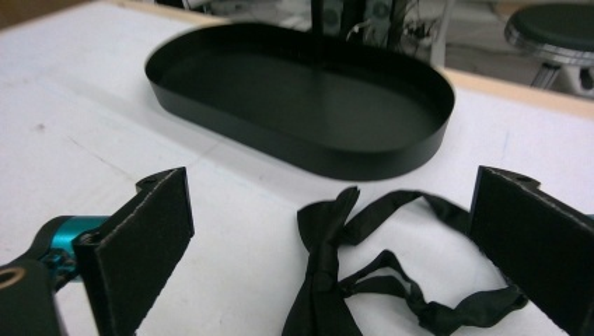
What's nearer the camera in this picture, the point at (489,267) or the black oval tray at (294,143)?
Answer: I'd say the point at (489,267).
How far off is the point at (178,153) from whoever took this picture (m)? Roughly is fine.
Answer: Roughly 0.25 metres.
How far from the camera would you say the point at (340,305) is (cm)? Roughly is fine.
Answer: 14 centimetres from the camera.
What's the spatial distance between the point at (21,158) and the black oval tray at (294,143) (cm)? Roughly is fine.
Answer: approx 24 centimetres
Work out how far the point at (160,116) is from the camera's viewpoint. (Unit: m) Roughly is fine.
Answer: Depth: 0.29 metres.
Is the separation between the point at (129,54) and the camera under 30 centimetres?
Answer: no
